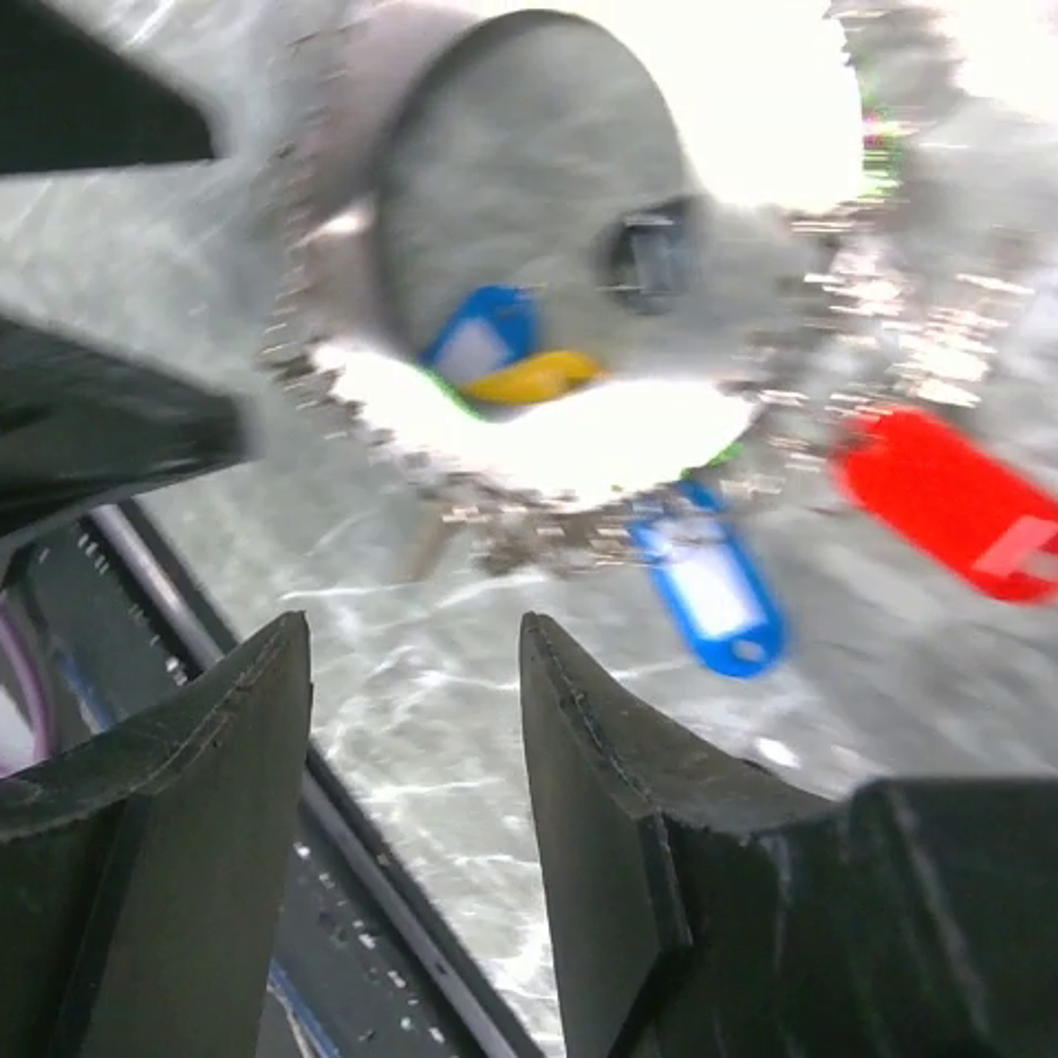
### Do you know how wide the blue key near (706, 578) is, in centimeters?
Around 2.2cm

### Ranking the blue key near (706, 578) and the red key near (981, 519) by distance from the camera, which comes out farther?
The blue key

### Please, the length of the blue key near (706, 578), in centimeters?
Around 4.1cm

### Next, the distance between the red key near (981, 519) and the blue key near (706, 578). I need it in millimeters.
Around 58mm

